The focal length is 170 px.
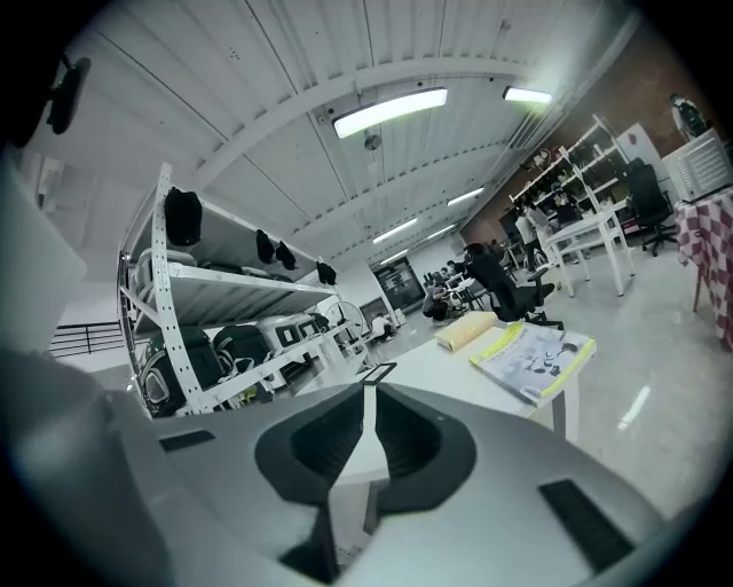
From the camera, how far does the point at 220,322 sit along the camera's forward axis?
3.314ft

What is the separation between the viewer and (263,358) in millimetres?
802

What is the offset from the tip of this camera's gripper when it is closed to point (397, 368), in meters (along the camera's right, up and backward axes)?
(0.123, -0.243, -0.571)

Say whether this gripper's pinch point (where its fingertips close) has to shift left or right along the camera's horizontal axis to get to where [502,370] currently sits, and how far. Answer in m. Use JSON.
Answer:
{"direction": "right", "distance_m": 0.298}

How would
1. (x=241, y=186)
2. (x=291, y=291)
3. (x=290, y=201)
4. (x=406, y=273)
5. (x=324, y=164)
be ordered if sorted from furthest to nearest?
1. (x=406, y=273)
2. (x=290, y=201)
3. (x=324, y=164)
4. (x=241, y=186)
5. (x=291, y=291)

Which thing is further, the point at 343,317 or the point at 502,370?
the point at 343,317

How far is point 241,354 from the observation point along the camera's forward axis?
2.192 ft

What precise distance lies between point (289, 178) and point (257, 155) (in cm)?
52.7

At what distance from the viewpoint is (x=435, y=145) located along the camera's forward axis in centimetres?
215.9

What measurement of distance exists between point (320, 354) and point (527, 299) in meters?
2.398

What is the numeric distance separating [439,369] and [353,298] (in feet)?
15.469

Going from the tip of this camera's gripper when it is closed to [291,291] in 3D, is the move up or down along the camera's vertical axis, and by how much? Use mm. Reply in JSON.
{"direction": "up", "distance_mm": 91}

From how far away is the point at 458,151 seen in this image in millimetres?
2473

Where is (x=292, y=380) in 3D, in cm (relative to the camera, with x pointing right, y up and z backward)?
(-186.3, -200.7, -373.2)

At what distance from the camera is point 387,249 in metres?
5.056

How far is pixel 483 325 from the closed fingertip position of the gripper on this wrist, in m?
0.624

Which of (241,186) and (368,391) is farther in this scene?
(241,186)

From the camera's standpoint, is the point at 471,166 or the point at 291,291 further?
the point at 471,166

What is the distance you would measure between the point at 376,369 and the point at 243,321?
1181 millimetres

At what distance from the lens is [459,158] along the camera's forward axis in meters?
2.581

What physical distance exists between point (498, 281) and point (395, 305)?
3734mm

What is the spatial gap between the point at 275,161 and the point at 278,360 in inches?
79.13

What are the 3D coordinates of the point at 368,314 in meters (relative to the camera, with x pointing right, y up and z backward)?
(-0.049, -0.531, -5.086)

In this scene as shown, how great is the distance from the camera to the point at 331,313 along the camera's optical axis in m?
2.895

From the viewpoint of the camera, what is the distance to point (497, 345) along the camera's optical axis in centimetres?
41.1

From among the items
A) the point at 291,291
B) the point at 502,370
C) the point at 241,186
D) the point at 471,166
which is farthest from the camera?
the point at 471,166

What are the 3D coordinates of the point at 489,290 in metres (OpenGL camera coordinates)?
(1.147, 0.060, -1.463)
